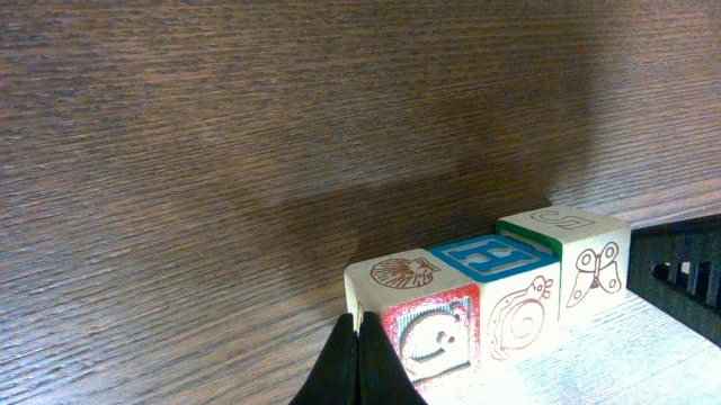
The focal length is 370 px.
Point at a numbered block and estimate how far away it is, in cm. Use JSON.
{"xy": [403, 286], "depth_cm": 10.0}
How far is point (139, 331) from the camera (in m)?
0.101
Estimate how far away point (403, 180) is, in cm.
12.1
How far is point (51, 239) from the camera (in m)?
0.090
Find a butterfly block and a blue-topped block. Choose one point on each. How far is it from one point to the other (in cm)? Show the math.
Butterfly block: pixel (584, 236), depth ≈ 11.1 cm
Blue-topped block: pixel (489, 258), depth ≈ 11.3 cm
Difference in the image plane ≈ 2.9 cm
Depth difference = 11.3 - 11.1 = 0.2 cm
Distance = √(difference in the image plane² + depth difference²) = √(2.9² + 0.2²) = 2.9 cm
